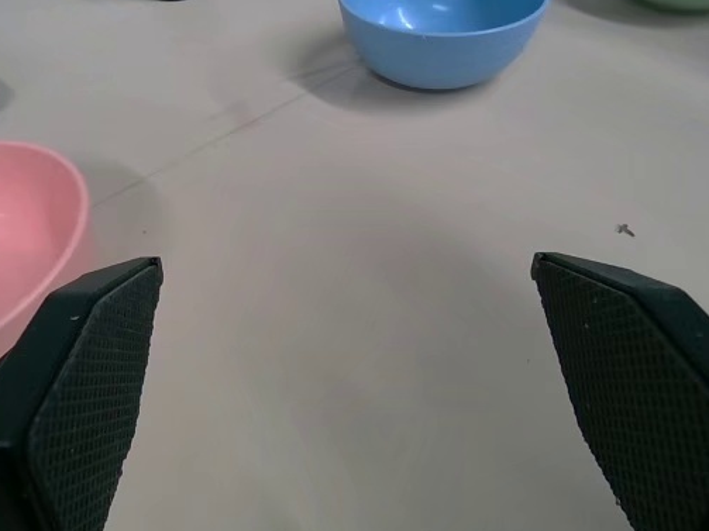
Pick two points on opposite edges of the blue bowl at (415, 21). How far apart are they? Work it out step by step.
Physical size ≈ 12.0 cm
Edge pixels: (344, 21), (539, 21)
Apparent size = 539 - 344 = 195 px
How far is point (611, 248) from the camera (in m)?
0.273
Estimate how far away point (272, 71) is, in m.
0.428
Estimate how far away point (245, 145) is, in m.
0.362
